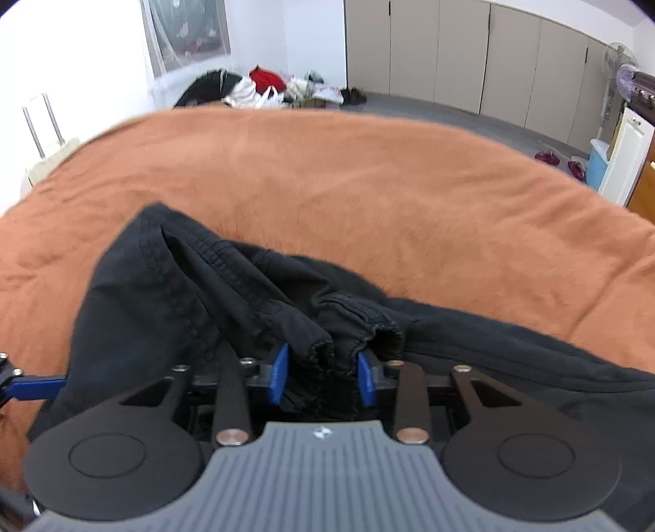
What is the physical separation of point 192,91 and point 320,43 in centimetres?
135.3

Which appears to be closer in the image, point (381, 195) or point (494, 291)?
point (494, 291)

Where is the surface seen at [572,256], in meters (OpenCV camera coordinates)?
(0.239, -0.018, 0.229)

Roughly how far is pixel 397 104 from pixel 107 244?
2605 mm

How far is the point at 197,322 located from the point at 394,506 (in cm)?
13.3

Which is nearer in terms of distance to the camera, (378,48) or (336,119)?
(336,119)

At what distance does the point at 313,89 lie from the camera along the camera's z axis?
7.256 feet

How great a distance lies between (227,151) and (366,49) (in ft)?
8.255

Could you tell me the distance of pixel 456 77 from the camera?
1.939m

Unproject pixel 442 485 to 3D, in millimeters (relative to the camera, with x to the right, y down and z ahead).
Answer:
(22, 41, 46)

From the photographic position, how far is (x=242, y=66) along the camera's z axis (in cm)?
208.1

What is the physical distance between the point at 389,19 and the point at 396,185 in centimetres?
253.9

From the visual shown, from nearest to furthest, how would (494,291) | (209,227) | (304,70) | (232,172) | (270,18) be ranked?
(494,291)
(209,227)
(232,172)
(270,18)
(304,70)

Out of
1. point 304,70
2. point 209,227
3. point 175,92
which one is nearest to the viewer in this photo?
point 209,227

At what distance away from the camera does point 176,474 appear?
0.046m

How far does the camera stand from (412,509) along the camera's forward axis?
4.2 centimetres

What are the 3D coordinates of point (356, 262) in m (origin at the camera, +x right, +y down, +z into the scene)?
(0.023, -0.010, 0.244)

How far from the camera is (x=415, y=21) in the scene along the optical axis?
1.741 metres

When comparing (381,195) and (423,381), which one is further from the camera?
(381,195)

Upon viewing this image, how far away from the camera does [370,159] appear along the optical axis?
33.9 cm

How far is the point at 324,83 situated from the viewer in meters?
2.504

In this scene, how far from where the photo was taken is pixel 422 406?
0.227 ft

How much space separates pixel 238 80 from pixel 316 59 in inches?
40.73
